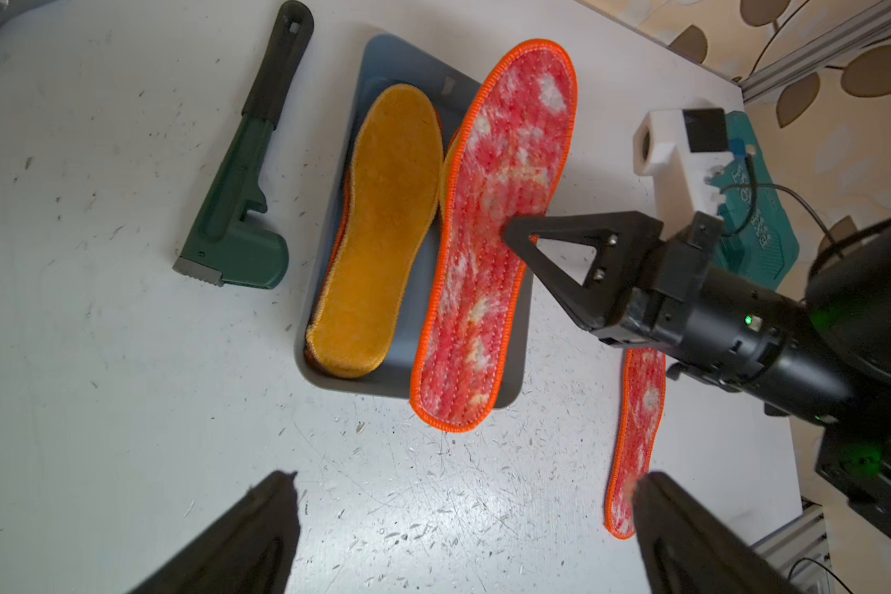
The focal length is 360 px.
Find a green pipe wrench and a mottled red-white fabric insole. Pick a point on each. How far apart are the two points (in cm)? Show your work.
Green pipe wrench: pixel (231, 252), depth ≈ 24.1 cm
Mottled red-white fabric insole: pixel (511, 152), depth ≈ 23.6 cm
Difference in the image plane ≈ 19.8 cm
Depth difference = 24.1 - 23.6 = 0.5 cm
Distance = √(difference in the image plane² + depth difference²) = √(19.8² + 0.5²) = 19.8 cm
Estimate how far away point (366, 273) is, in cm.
28.8
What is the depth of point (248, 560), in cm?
7.6
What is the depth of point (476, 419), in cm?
23.4
